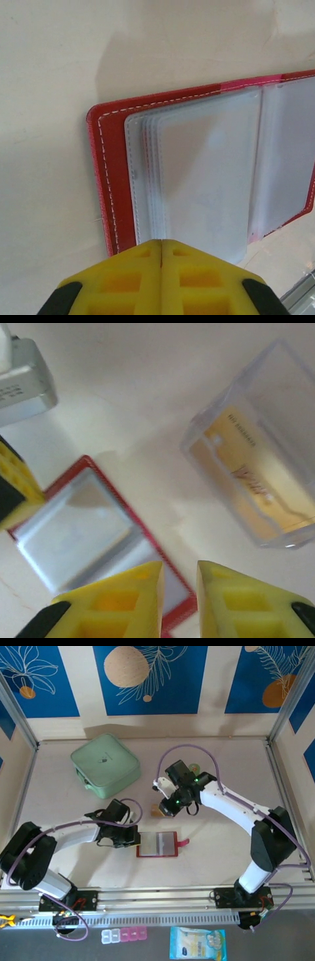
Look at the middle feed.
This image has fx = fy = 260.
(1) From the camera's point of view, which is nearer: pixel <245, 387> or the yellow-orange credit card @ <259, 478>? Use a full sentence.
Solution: Of the two, pixel <245, 387> and the yellow-orange credit card @ <259, 478>, the one nearest the camera is the yellow-orange credit card @ <259, 478>.
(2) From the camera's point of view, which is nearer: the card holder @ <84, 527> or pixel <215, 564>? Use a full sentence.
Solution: Of the two, the card holder @ <84, 527> and pixel <215, 564>, the one nearest the camera is pixel <215, 564>.
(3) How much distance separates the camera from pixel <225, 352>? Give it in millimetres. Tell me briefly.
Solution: The range from the camera to pixel <225, 352> is 203 mm.
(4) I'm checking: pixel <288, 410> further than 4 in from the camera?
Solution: yes
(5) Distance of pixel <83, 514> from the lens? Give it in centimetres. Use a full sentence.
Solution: In this image, the depth of pixel <83, 514> is roughly 22.0 cm.
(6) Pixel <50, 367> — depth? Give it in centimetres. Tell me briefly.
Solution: Pixel <50, 367> lies at roughly 24.0 cm from the camera.
